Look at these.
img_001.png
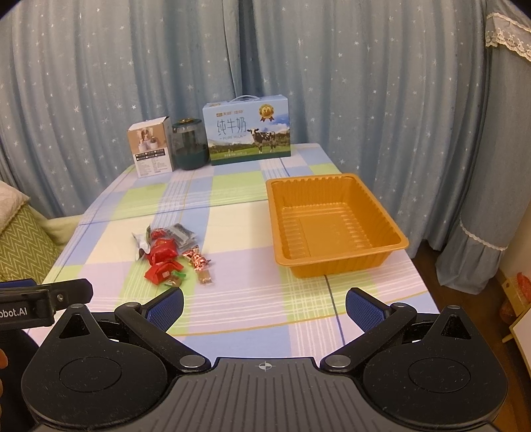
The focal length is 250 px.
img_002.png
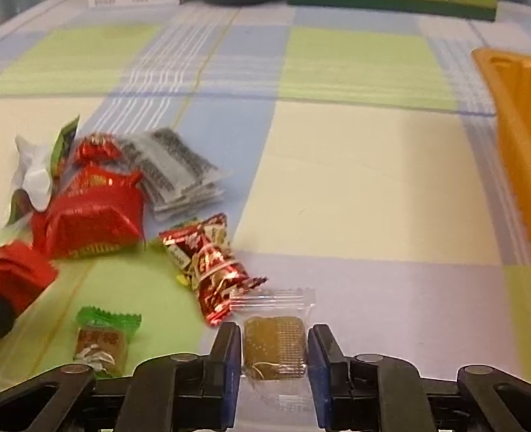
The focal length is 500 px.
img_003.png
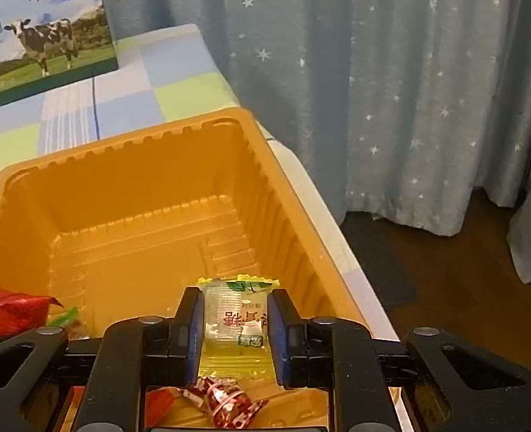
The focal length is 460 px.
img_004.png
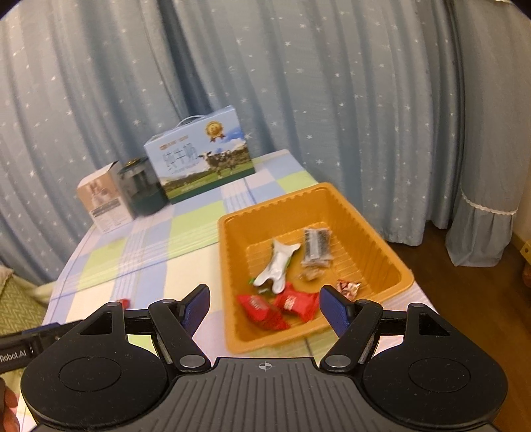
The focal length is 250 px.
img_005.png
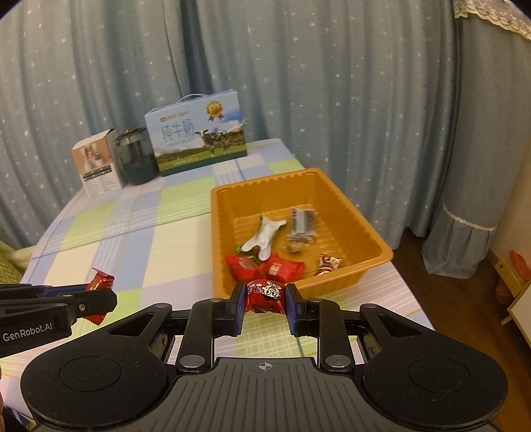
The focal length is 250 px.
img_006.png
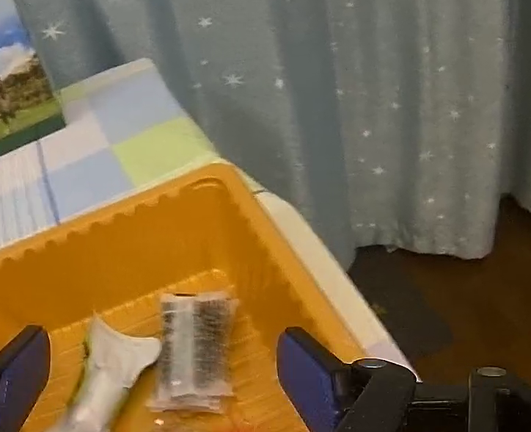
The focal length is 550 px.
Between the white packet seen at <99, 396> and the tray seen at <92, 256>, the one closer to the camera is the white packet.
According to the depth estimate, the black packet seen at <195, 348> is 310 millimeters from the camera.
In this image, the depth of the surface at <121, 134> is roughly 573 millimeters.
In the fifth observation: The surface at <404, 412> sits 35 millimeters from the camera.
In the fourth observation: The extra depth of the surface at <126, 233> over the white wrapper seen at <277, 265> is 290 millimeters.
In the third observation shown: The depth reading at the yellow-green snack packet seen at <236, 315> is 135 millimeters.
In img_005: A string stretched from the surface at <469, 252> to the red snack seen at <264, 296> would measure 1403 millimeters.
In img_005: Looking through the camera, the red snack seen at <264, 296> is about 135 millimeters away.
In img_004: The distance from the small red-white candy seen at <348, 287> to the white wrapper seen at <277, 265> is 112 millimeters.
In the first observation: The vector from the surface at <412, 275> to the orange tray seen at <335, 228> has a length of 189 millimeters.
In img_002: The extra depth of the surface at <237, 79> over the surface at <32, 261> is 232 millimeters.
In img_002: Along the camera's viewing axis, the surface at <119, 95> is 415 millimeters out.
